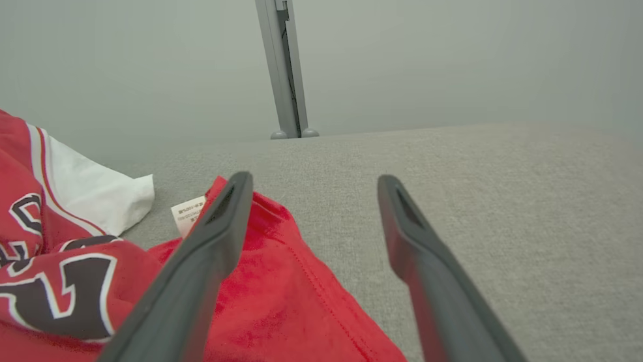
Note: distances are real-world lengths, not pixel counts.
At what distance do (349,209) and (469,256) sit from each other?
94 millimetres

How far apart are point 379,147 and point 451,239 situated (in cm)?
15.1

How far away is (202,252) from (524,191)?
0.891 feet

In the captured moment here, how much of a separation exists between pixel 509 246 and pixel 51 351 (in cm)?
26.8

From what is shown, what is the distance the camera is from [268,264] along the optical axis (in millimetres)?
204

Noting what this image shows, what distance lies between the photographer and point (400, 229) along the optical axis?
8.4 cm

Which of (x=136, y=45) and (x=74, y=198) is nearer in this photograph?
(x=74, y=198)

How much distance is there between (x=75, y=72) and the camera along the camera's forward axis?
0.65 m

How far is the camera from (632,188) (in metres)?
0.26

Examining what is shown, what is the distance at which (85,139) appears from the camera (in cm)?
74.0

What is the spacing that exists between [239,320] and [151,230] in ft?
0.45

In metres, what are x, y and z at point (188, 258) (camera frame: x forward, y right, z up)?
(0.074, -0.031, -0.018)

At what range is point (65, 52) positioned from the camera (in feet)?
2.05

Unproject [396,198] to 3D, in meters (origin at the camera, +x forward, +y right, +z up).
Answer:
(0.093, 0.022, -0.005)

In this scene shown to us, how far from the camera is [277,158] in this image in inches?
13.87

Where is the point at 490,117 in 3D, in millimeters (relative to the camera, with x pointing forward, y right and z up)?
(637, 341, 129)

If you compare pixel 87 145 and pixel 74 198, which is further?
pixel 87 145

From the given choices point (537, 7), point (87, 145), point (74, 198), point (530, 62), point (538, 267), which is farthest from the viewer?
point (87, 145)

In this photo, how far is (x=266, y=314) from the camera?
7.01 inches

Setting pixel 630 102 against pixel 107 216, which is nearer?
pixel 107 216

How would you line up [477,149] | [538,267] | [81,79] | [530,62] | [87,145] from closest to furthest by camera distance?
1. [538,267]
2. [477,149]
3. [530,62]
4. [81,79]
5. [87,145]

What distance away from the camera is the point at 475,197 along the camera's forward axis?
10.27 inches

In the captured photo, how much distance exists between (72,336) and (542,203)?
1.026ft
